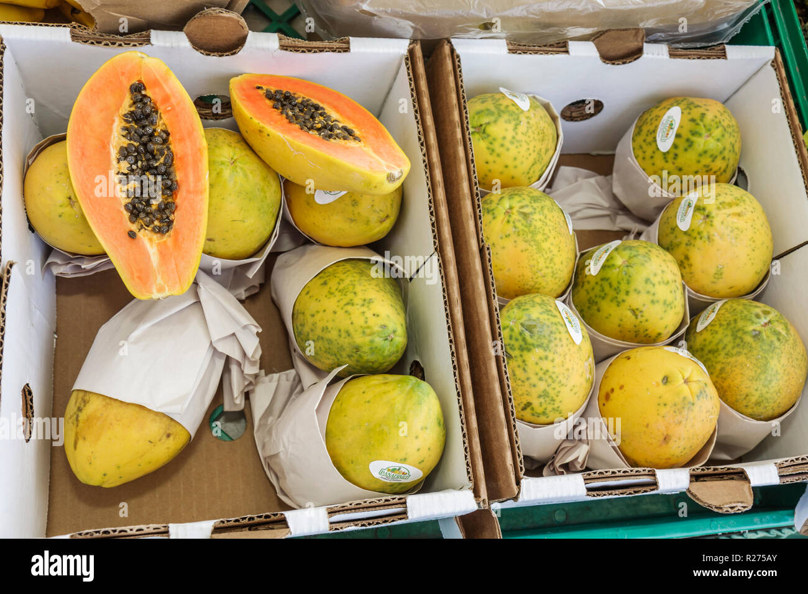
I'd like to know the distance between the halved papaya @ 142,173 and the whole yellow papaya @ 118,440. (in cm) 20.3 cm
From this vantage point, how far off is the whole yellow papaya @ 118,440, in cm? 75.2 cm
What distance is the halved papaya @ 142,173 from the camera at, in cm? 73.4 cm
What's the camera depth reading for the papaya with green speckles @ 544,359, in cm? 77.9 cm
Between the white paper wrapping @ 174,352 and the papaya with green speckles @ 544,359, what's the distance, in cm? 29.4 cm
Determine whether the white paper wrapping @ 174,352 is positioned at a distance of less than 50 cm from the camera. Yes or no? No
